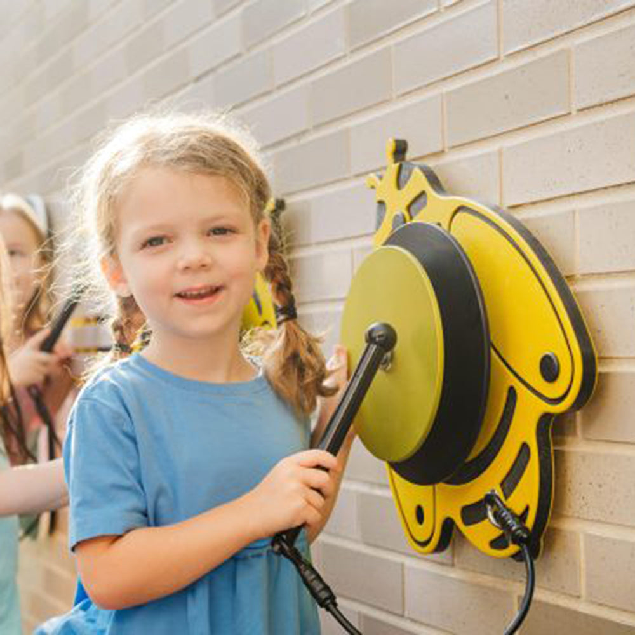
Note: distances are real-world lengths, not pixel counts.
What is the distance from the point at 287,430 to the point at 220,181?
0.29 metres

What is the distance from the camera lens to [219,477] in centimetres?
98

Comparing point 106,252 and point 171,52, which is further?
point 171,52

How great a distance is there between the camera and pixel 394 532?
1240 millimetres

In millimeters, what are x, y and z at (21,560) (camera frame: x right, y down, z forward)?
(-807, 663, 2529)

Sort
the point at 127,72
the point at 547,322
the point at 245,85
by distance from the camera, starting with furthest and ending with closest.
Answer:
the point at 127,72, the point at 245,85, the point at 547,322

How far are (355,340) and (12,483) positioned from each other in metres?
0.60

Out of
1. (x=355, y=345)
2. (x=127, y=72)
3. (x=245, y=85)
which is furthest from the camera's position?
(x=127, y=72)

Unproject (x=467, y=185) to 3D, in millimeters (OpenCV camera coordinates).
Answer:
(178, -158, 1104)

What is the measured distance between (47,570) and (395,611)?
4.66 ft

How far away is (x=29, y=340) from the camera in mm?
2182

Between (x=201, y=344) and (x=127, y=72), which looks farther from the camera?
(x=127, y=72)

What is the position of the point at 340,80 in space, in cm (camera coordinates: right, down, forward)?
(3, -34, 132)

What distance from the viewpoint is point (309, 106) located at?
139 cm

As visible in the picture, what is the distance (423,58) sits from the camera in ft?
3.81

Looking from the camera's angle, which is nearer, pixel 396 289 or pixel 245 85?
pixel 396 289

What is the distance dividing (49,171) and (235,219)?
1.45 metres

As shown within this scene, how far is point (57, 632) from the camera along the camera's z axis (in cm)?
103

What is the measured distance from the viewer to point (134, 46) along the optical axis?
1.92 meters

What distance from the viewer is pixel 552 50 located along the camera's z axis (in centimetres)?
98

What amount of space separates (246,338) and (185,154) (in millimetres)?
421

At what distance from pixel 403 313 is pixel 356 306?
0.12 m

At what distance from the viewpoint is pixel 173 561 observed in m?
0.91
